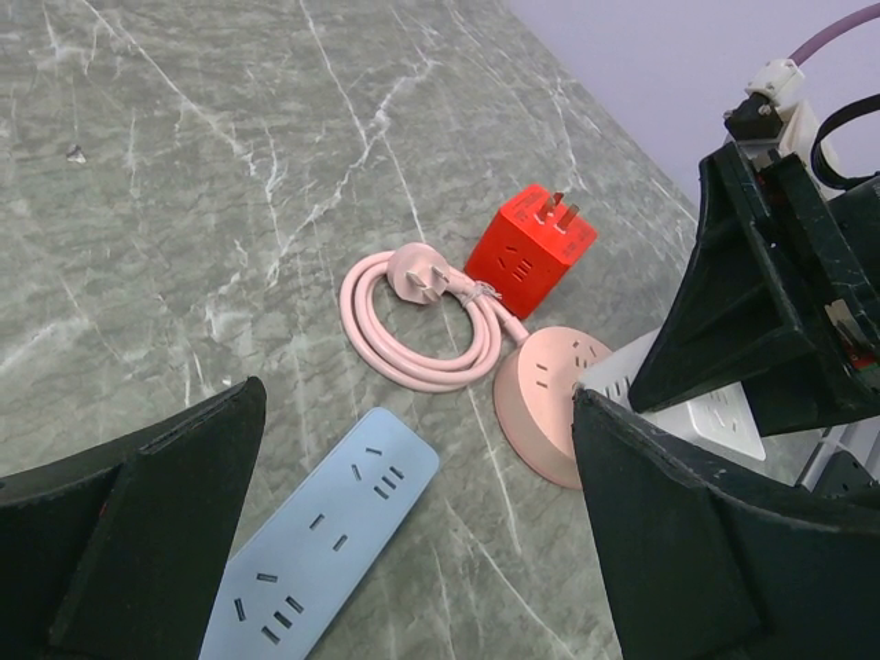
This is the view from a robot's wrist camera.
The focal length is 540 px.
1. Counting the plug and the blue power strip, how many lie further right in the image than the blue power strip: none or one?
one
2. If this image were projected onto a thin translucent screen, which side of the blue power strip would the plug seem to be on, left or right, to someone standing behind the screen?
left
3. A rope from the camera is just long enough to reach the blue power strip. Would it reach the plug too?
no
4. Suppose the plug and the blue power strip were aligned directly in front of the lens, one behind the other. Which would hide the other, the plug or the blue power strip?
the blue power strip
